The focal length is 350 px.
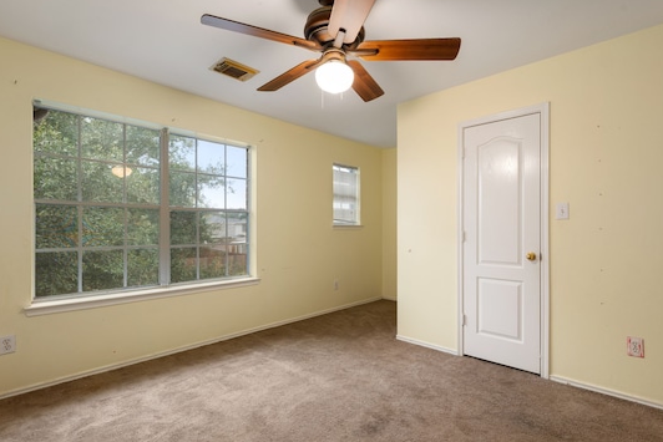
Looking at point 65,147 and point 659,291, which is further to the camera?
point 65,147

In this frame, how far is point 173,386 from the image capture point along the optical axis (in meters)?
2.54

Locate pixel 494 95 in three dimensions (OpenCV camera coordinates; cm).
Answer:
(136, -104, 284)

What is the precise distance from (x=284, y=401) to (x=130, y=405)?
0.99 metres

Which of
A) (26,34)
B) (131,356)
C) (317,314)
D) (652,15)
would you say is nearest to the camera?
(652,15)

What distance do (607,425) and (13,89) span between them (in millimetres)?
4368

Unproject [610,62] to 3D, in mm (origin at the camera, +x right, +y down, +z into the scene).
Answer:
(1901, -1074, 2276)

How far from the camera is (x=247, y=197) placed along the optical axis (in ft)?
12.9

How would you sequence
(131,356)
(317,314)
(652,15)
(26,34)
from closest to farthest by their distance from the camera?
(652,15) → (26,34) → (131,356) → (317,314)

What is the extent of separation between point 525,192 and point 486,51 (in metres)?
1.09

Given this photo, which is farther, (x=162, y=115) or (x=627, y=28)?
(x=162, y=115)

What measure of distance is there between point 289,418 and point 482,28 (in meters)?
2.72

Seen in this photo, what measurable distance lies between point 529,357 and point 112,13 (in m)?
3.69

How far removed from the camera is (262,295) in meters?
3.91

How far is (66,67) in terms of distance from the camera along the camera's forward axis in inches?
108

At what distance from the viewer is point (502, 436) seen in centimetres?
182

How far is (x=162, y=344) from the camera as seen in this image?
3.15 metres

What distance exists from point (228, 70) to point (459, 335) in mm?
2958

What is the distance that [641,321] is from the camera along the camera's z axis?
2111 millimetres

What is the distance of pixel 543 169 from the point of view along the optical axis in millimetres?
2549

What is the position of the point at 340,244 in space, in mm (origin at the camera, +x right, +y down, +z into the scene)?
(146, 340, 4808)

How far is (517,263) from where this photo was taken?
2.68m

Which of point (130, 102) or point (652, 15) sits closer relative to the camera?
point (652, 15)
